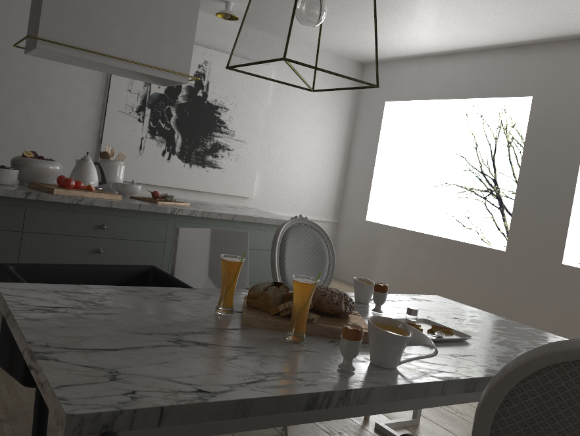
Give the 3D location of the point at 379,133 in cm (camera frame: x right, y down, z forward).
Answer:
(94, -89, 609)

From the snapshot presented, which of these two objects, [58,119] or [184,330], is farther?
[58,119]

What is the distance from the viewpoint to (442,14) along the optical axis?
4.30 metres

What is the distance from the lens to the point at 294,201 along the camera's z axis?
20.2 feet

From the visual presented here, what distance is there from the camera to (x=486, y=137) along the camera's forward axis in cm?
546

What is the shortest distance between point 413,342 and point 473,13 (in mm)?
3435

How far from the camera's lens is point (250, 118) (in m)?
5.71

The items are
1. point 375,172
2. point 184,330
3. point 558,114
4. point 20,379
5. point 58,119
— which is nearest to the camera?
point 184,330

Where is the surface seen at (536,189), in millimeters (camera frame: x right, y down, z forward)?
(1920, -223, 4531)

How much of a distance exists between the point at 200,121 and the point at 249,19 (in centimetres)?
393

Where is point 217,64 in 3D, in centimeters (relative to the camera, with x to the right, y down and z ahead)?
(-67, -143, 543)

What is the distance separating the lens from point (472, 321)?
2145 millimetres

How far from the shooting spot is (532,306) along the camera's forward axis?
4473mm

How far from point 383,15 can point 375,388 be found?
387cm

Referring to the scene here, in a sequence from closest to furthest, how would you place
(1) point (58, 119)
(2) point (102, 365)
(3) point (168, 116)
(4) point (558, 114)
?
(2) point (102, 365) → (4) point (558, 114) → (1) point (58, 119) → (3) point (168, 116)

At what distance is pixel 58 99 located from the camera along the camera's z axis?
477cm

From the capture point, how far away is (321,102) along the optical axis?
20.3 ft

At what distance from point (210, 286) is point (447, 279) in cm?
329

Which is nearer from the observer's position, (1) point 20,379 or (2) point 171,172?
(1) point 20,379

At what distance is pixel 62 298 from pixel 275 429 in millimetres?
1133

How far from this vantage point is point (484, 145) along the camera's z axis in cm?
547

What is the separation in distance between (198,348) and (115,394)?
1.08 ft

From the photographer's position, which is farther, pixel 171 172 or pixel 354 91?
pixel 354 91
